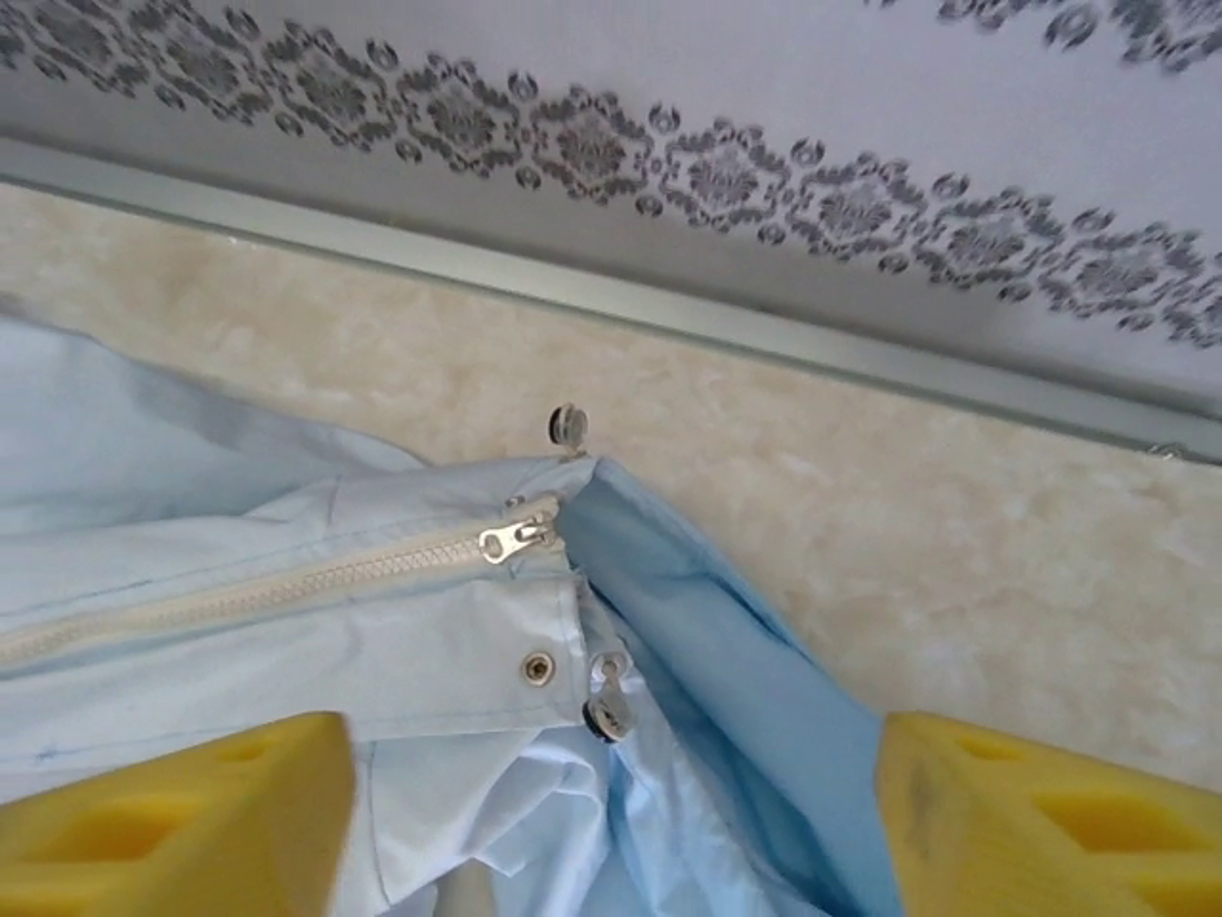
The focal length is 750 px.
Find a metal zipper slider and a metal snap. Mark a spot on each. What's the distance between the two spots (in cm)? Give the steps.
Metal zipper slider: pixel (503, 543), depth ≈ 25.2 cm
Metal snap: pixel (537, 667), depth ≈ 24.2 cm
Difference in the image plane ≈ 4.1 cm
Depth difference = 25.2 - 24.2 = 1.0 cm
Distance = √(difference in the image plane² + depth difference²) = √(4.1² + 1.0²) = 4.2 cm
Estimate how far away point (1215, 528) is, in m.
0.373
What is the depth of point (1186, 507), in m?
0.376
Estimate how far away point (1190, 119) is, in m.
0.251
